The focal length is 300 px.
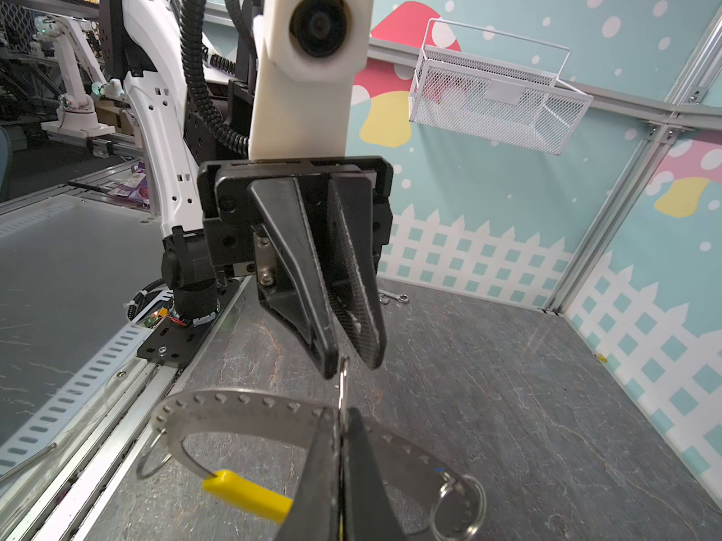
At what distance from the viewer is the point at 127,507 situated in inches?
10.88

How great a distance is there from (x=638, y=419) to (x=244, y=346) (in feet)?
2.083

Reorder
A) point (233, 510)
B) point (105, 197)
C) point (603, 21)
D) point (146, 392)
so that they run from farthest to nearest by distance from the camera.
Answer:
point (105, 197)
point (603, 21)
point (146, 392)
point (233, 510)

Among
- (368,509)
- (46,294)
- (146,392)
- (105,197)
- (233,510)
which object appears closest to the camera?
(368,509)

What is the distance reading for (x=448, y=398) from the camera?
46.9cm

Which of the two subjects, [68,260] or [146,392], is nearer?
[146,392]

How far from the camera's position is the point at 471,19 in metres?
0.544

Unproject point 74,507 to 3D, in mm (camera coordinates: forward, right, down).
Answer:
(268, -263, 204)

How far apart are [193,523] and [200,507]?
0.012 metres

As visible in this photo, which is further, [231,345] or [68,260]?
[68,260]

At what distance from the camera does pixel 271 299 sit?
0.148m

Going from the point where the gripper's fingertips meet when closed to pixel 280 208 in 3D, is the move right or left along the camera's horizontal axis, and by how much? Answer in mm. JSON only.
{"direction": "left", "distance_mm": 26}

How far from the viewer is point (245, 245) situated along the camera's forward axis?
0.157m

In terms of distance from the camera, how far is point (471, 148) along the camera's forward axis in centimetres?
64.7

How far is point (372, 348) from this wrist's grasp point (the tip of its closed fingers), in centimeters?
2.7

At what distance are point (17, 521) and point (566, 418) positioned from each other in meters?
0.656

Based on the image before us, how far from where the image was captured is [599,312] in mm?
699

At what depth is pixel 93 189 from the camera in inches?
29.39

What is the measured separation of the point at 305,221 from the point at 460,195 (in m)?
0.639

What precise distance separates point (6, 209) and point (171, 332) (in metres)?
0.545

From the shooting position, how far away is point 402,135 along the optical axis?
0.639 m

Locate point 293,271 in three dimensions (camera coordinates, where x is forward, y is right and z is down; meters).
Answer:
(0.115, -0.026, 0.000)

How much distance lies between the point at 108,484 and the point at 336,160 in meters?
0.368

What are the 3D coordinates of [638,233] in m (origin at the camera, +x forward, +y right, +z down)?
(0.642, 0.551, -0.071)

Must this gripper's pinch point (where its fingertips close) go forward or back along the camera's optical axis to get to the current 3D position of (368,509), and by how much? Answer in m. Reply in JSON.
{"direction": "back", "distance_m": 0.034}

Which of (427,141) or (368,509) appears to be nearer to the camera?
(368,509)

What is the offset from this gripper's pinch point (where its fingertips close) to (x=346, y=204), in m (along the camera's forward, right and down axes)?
(0.036, 0.001, -0.075)
